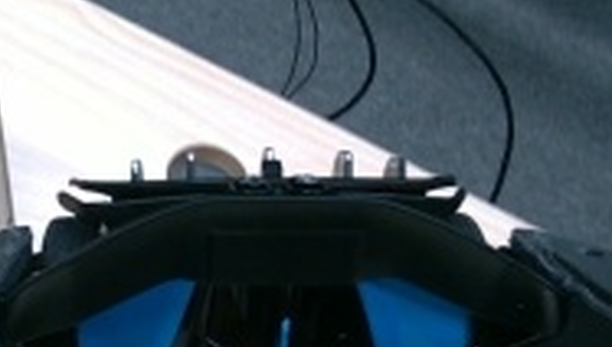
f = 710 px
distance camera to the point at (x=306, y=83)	134.8 centimetres
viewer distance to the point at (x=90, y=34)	45.0 centimetres
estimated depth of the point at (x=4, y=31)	43.1 centimetres
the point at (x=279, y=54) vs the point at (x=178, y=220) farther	the point at (x=279, y=54)
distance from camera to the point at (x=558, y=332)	8.6 centimetres
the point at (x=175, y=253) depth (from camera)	7.7 centimetres
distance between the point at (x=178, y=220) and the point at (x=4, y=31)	40.6 centimetres
